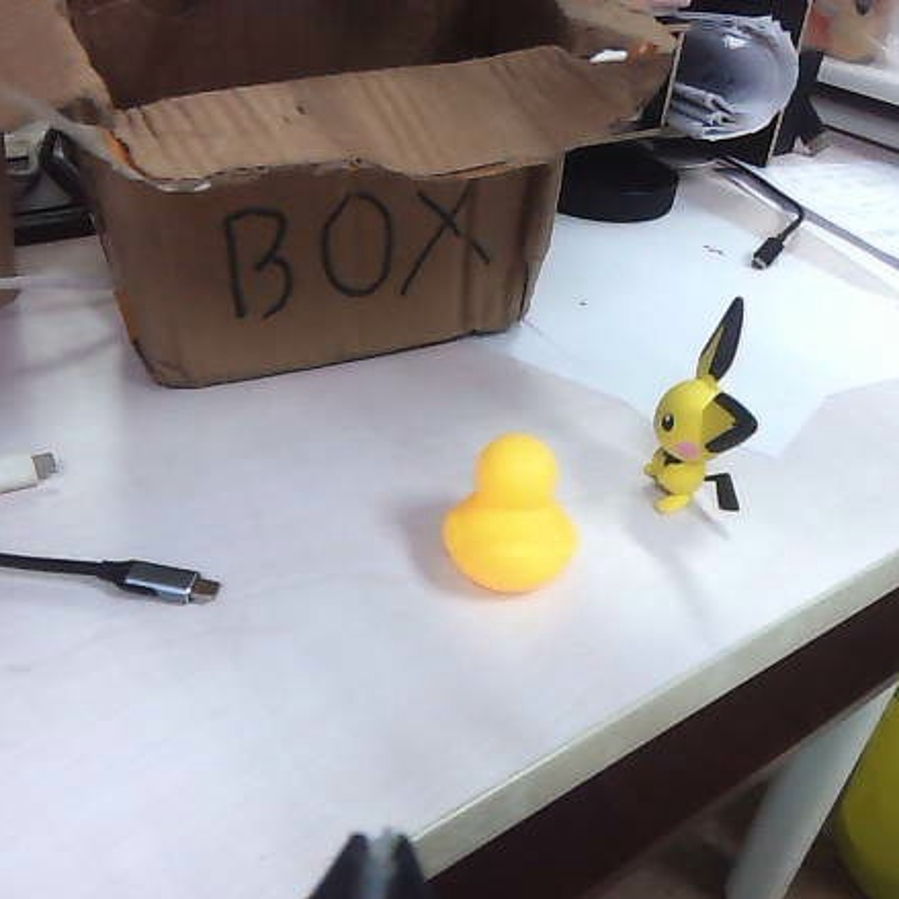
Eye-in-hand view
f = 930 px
For alignment with the duck at pixel (508, 537), is a rightward move of the end effector required? Reply YES or NO.
Answer:
YES
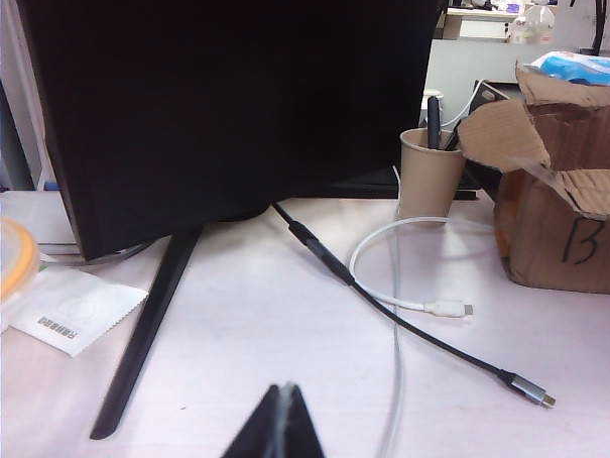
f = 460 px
For alignment with the box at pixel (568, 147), is a rightward move of the end effector required? Reply YES or NO.
Answer:
YES
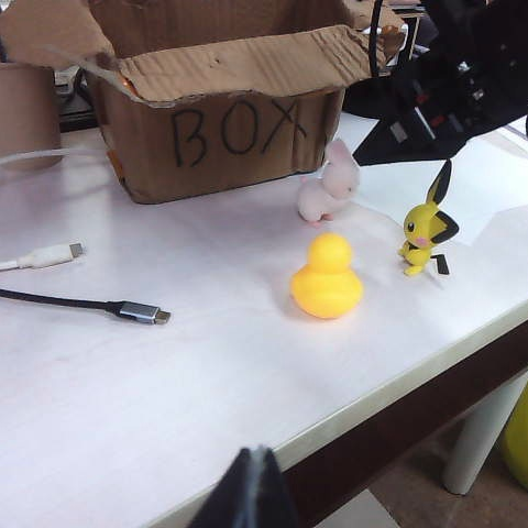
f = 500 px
For alignment with the box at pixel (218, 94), is a rightward move of the end effector required? Reply YES or NO.
Answer:
NO
